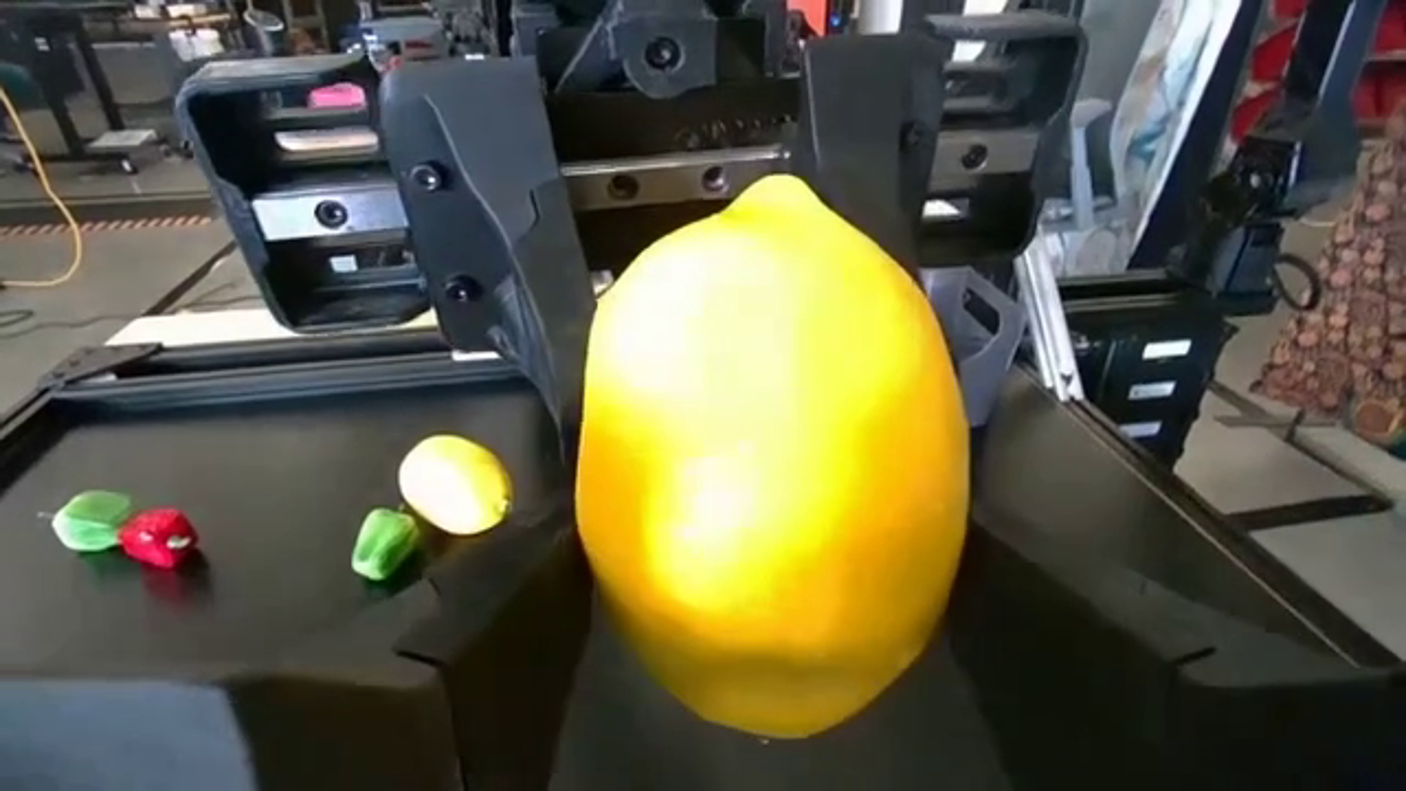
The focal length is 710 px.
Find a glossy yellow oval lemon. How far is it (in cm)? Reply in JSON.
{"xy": [774, 480], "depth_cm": 8.0}
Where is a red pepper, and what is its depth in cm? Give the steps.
Pixel: (159, 539)
Opposite edges: (137, 516), (182, 561)
Span in the image = sqrt((182 - 137)^2 + (561 - 516)^2) = 64 px
Real span: about 3.4 cm
Depth = focal length * real span / span in the image = 710 * 3.4 / 64 = 37.7 cm
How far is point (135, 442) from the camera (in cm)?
48.1
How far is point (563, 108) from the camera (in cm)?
14.2
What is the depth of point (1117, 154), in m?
2.141
